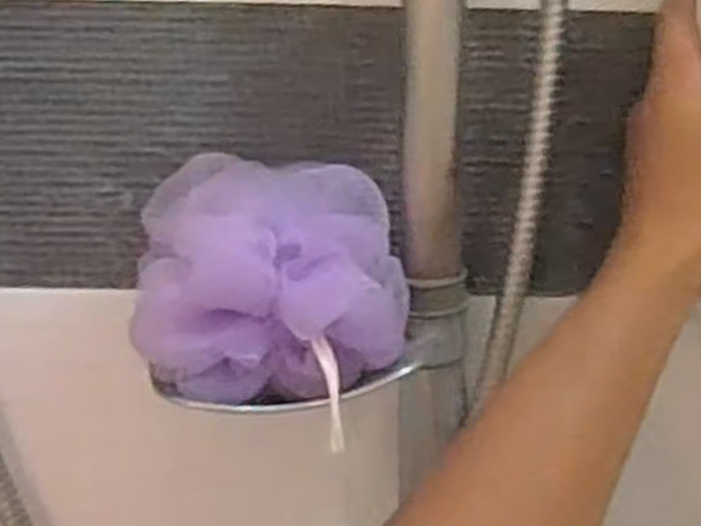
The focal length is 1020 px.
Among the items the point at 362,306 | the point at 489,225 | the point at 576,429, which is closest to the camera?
the point at 576,429

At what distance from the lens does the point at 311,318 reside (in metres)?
0.424

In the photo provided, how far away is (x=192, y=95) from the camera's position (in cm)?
51.6

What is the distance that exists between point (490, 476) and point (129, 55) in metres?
0.297

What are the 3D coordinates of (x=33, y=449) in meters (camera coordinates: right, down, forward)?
(-0.163, 0.096, 0.559)

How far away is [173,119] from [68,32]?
66 mm

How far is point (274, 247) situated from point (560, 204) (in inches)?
6.14

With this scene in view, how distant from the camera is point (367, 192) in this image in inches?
17.74

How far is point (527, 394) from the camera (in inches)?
13.39

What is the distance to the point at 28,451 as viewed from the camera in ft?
1.834

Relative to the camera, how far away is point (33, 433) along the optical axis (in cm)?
55.8

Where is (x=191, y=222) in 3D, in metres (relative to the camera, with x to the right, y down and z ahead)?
(-0.066, -0.017, 0.437)

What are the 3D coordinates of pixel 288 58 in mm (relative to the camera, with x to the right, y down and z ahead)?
(-30, -101, 506)

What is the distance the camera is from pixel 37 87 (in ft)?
1.717

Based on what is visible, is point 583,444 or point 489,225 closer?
point 583,444

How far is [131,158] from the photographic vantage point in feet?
1.728

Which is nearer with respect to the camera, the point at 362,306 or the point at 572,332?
the point at 572,332

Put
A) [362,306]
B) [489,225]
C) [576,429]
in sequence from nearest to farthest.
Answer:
1. [576,429]
2. [362,306]
3. [489,225]

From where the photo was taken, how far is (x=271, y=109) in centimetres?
51.1

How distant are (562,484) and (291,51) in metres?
0.265

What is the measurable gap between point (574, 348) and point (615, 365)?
0.053ft

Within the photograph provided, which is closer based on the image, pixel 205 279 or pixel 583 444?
pixel 583 444

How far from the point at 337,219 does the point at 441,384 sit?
114mm
